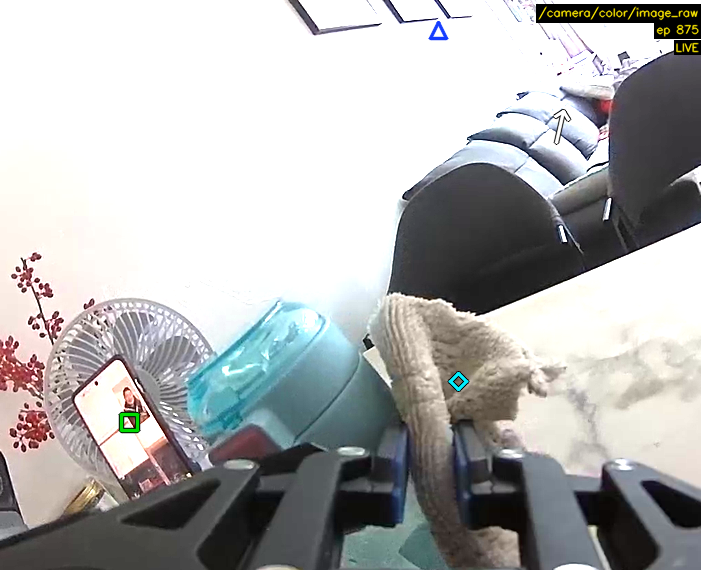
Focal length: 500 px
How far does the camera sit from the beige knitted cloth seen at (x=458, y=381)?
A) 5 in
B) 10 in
A

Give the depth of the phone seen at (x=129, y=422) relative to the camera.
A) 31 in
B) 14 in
B

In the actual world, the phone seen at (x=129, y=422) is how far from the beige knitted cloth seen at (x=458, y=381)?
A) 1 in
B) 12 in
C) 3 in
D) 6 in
B

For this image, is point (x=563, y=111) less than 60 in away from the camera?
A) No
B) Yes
A

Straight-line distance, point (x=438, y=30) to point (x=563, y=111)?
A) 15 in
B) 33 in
B

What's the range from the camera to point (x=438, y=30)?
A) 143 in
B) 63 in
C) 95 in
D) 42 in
C

